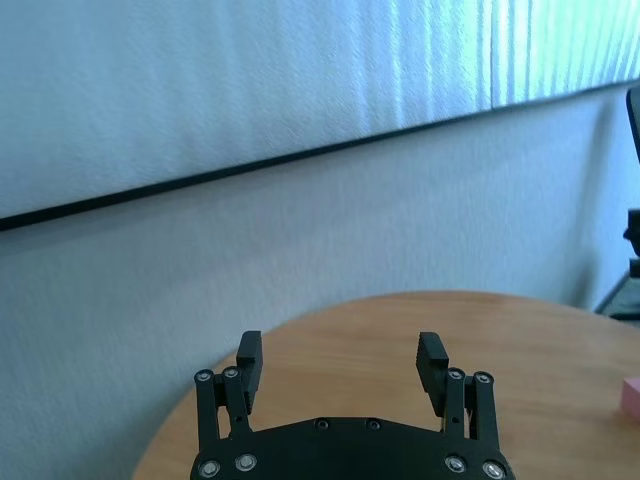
The camera sees the spot at <243, 267> at a depth of 539 millimeters.
The spot at <502, 356> has a depth from the camera of 456 millimeters.
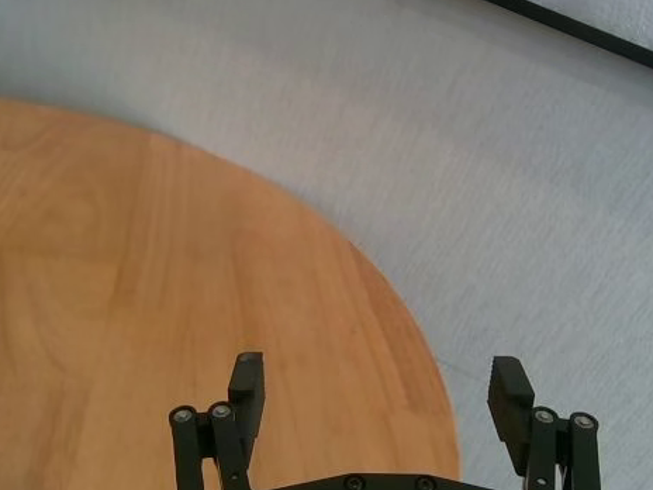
The camera sees the spot at <576, 100> at a depth of 464 millimeters.
The spot at <55, 349> has a depth from the camera of 319 millimeters.
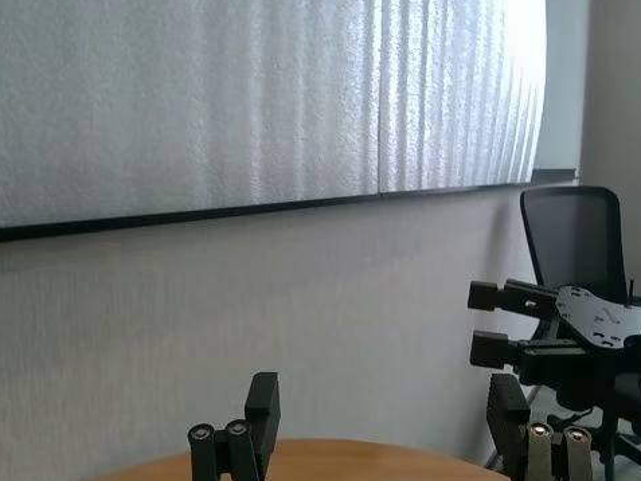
The camera sees the spot at <45, 285> at a depth of 468 millimeters.
The spot at <70, 118> has a depth from the camera of 454 millimeters.
